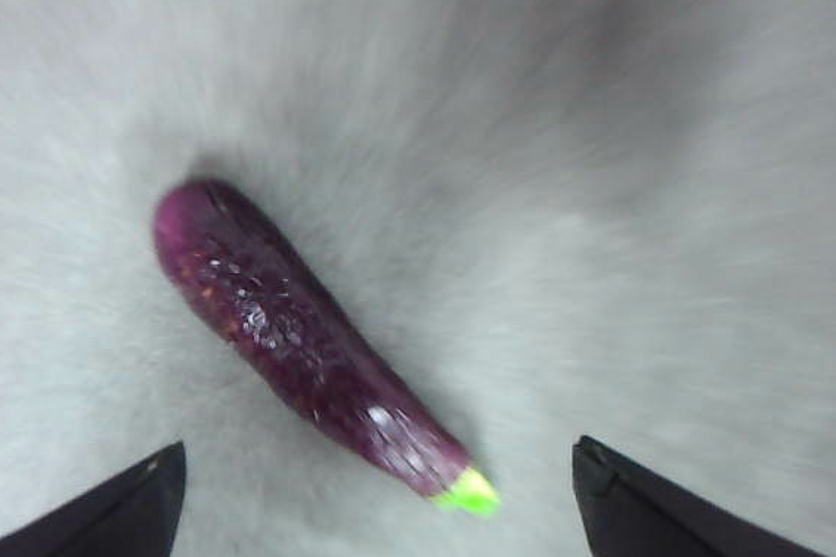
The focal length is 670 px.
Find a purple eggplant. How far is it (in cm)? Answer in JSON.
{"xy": [303, 353], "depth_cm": 24.4}
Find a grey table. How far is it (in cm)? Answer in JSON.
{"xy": [666, 191], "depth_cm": 28.3}
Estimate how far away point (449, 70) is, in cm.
27.1
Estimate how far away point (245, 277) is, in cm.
23.8
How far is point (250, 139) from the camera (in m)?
0.265
